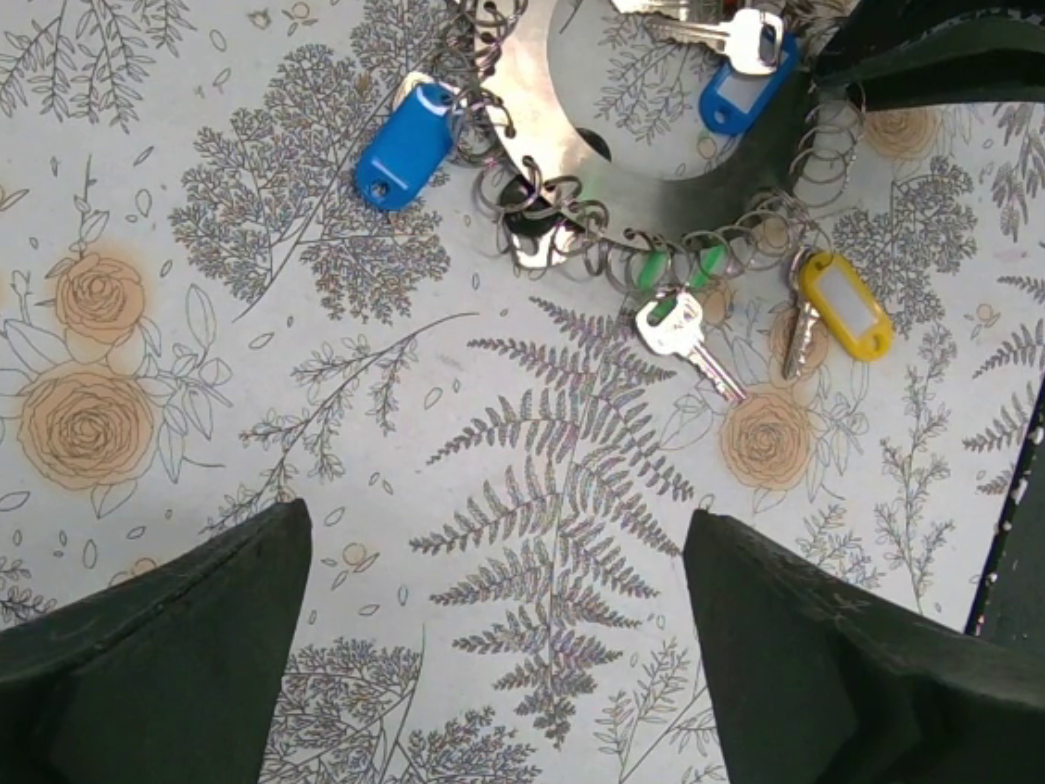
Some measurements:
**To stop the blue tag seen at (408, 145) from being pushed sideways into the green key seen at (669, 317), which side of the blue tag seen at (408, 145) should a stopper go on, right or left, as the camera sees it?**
right

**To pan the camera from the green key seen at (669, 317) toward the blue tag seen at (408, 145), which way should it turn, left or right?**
left

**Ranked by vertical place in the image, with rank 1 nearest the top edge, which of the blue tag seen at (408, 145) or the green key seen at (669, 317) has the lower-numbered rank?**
the blue tag

